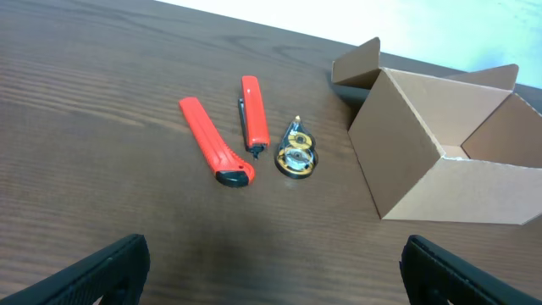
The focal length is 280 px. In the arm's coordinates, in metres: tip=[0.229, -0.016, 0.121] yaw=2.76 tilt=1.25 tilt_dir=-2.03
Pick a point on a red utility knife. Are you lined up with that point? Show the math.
Red utility knife: pixel (232, 169)
Spot straight below the gripper: below the picture
Error right in the picture ≈ -0.014 m
Error up in the picture ≈ 0.132 m
Picture right, in the arm's axes = (cos(yaw), sin(yaw)) = (cos(2.76), sin(2.76)) = (-0.928, 0.372)
Picture up, in the arm's axes = (-sin(yaw), cos(yaw)) = (-0.372, -0.928)
Move = error right × picture right + error up × picture up = -0.014 × (-0.928, 0.372) + 0.132 × (-0.372, -0.928) = (-0.036, -0.128) m
Target = tip + move = (0.229, -0.016) + (-0.036, -0.128) = (0.193, -0.144) m
Distance to move = √((-0.036)² + (-0.128)²) = 0.133 m
Lined up (within 0.02 m)? 0.133 ≥ 0.02, so no
